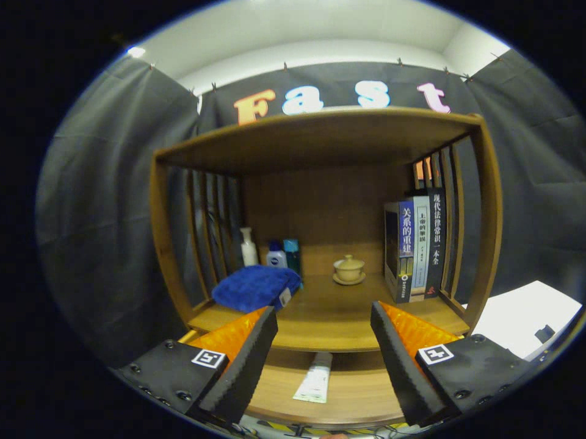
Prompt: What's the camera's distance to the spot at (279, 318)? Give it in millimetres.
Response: 376

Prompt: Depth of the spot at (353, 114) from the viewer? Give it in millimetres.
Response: 252

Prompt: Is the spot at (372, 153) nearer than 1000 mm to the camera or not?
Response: yep

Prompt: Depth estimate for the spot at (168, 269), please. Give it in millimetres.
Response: 323

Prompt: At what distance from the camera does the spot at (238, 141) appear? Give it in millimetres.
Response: 345

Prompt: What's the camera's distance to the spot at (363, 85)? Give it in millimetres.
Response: 1060

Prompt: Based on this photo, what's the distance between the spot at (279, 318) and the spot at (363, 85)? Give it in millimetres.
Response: 1597

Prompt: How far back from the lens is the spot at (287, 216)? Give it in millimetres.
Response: 650

